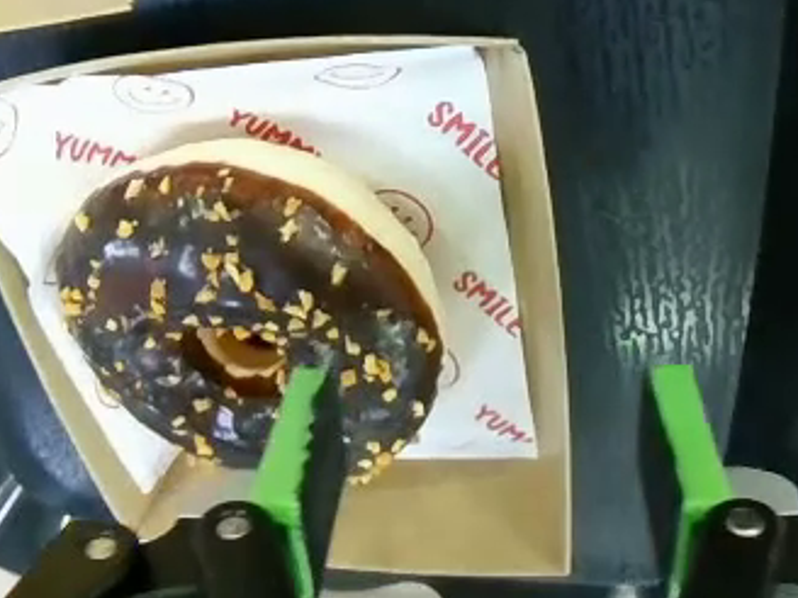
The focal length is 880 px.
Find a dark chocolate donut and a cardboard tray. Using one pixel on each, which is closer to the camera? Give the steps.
Dark chocolate donut: pixel (246, 297), depth ≈ 16.1 cm
Cardboard tray: pixel (519, 297), depth ≈ 18.8 cm
Compare the depths: 16.1 < 18.8
Closer: dark chocolate donut
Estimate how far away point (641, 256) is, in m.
0.21
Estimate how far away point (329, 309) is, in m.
0.16
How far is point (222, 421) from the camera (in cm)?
17.9
